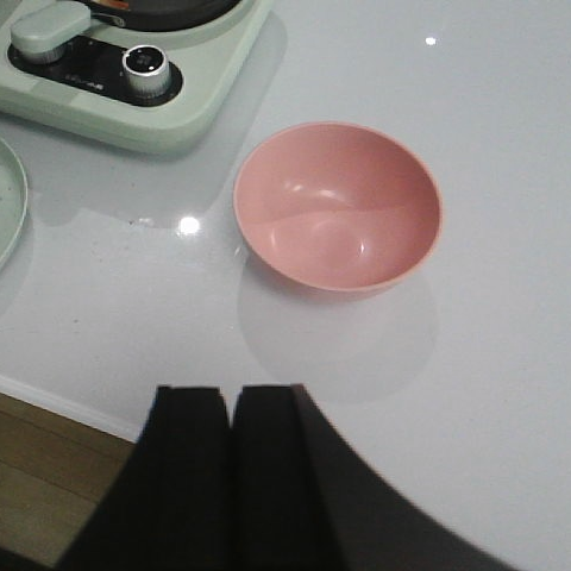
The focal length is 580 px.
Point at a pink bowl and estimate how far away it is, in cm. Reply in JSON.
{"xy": [338, 207], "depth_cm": 42.1}
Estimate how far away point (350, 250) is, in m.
0.414
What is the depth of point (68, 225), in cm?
43.6
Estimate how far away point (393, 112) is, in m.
0.502
